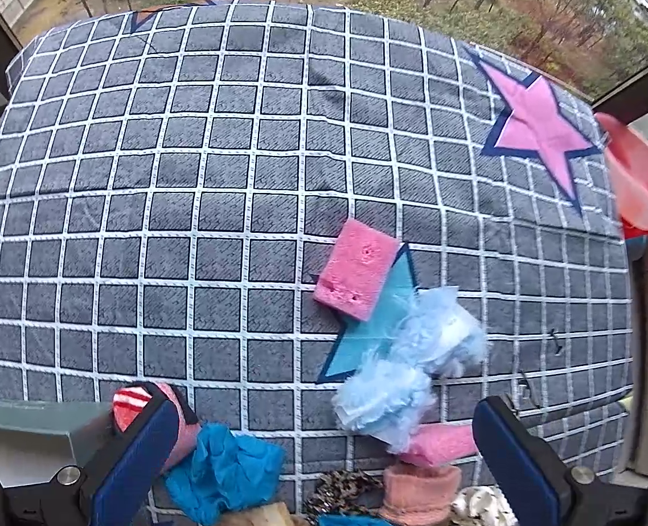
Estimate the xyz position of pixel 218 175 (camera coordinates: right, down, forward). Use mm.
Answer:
(-98, -83, 311)

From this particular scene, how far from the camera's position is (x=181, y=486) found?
21.9 centimetres

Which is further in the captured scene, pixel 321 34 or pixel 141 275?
pixel 321 34

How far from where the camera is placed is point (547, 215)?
363 millimetres

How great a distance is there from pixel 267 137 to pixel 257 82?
0.074 m

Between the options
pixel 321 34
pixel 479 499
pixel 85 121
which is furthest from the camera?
pixel 321 34

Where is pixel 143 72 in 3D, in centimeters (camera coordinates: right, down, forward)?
(-20.5, -22.6, 32.2)

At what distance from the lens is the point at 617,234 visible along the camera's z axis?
0.384m

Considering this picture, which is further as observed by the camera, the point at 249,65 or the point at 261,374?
the point at 249,65

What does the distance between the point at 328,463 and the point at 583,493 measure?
0.841 ft

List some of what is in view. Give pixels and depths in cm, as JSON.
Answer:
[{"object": "pink sock", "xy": [422, 496], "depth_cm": 23.4}, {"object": "leopard scrunchie", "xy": [339, 487], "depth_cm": 24.7}, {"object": "grey checked cloth", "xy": [197, 185], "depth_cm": 30.6}, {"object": "white dotted scrunchie", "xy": [483, 517], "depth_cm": 23.9}, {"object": "pink sponge", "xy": [357, 269], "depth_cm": 29.1}]

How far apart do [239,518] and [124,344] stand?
17.7 cm

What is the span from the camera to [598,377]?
326mm

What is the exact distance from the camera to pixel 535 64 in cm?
107.7

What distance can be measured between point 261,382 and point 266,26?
393mm

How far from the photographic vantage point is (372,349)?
297 millimetres

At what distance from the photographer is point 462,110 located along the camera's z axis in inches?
14.61

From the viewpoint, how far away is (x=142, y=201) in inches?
11.57
